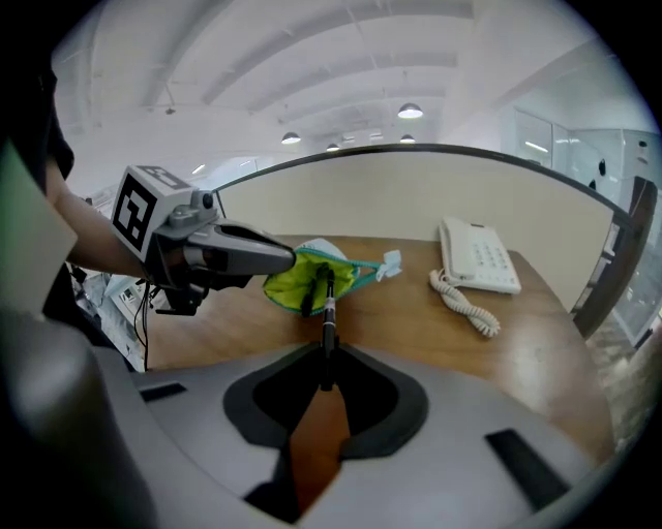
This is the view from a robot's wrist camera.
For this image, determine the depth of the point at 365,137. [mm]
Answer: Around 3810 millimeters.
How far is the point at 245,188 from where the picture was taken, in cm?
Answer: The point at 245,188 sits about 59.3 centimeters away.
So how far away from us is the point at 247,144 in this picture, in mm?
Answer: The point at 247,144 sits about 3381 millimeters away.
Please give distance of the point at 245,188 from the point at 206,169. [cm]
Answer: Looks like 458.4 centimeters.
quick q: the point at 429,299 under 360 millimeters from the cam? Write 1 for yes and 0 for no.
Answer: 1
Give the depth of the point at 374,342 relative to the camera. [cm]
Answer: It's roughly 19.5 centimeters from the lens.
